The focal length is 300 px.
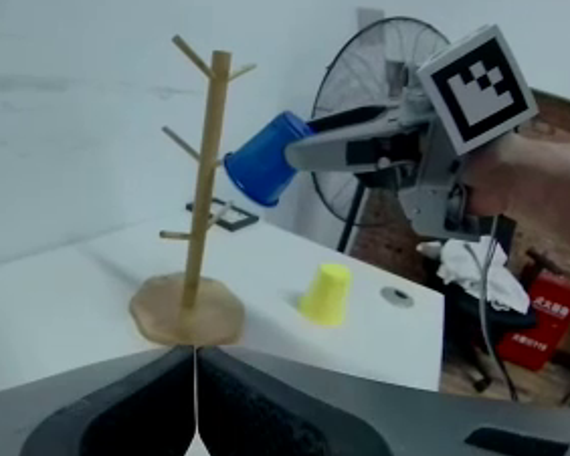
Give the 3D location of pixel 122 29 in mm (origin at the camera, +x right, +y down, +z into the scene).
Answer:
(-260, -348, 407)

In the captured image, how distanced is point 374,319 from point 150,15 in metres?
0.67

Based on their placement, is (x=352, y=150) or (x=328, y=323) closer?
(x=352, y=150)

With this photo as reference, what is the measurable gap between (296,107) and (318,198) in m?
0.62

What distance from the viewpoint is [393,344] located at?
1.547 ft

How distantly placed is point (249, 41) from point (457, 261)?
124.1 cm

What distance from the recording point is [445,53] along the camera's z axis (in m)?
0.18

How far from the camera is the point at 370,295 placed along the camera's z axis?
23.13 inches

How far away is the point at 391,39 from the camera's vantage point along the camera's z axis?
3.216 ft

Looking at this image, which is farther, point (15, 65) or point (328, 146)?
point (15, 65)

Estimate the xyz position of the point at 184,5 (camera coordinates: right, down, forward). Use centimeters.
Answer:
(-17.9, -46.2, 50.8)

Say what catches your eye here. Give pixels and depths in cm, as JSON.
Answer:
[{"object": "small yellow cup", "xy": [326, 289], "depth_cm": 46.8}]

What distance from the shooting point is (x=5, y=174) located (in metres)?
0.32

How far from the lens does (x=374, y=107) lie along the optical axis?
0.945 ft

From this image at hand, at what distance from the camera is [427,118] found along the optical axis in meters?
0.21

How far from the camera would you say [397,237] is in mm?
2074

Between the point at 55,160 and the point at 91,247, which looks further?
the point at 91,247

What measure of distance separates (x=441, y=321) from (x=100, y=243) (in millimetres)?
648
